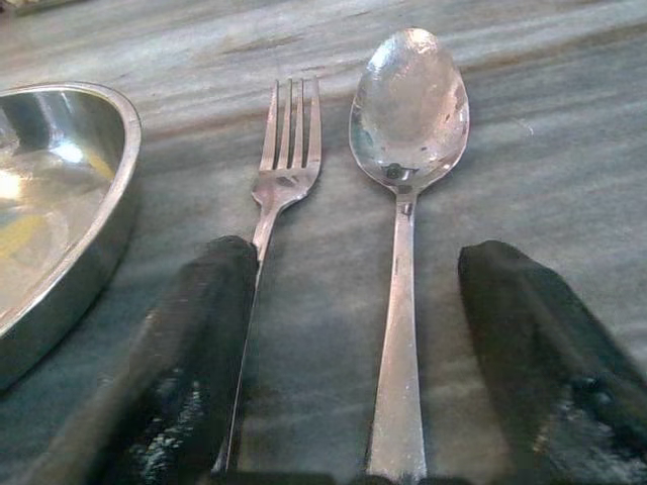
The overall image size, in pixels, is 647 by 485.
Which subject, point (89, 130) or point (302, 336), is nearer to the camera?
point (302, 336)

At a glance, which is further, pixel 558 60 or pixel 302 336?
pixel 558 60

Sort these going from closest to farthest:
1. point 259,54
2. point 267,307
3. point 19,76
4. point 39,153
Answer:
point 267,307 < point 39,153 < point 259,54 < point 19,76

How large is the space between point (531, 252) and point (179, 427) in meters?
0.085

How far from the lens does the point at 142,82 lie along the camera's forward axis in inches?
8.23

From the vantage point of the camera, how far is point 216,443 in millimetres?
78

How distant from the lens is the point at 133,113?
13.0 cm

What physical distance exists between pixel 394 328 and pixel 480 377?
20 millimetres

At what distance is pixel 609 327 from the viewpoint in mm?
81

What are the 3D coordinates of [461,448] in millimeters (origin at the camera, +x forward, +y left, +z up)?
(74, -25, -39)

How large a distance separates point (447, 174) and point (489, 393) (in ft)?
0.211

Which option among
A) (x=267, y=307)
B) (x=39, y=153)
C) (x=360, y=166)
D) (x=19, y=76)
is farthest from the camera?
(x=19, y=76)

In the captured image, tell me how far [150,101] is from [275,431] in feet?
0.547

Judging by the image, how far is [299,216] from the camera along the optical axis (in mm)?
121

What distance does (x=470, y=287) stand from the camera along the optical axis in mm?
94

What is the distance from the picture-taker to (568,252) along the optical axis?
0.316ft

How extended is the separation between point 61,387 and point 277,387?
0.053 meters

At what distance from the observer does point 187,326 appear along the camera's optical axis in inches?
2.64

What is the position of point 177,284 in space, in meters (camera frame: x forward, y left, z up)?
(0.081, 0.029, -0.010)

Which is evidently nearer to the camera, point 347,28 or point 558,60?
point 558,60

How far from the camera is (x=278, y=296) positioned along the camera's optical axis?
10.3cm

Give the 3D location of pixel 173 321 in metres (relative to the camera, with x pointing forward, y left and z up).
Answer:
(0.068, 0.025, -0.014)

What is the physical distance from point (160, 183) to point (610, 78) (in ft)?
0.526
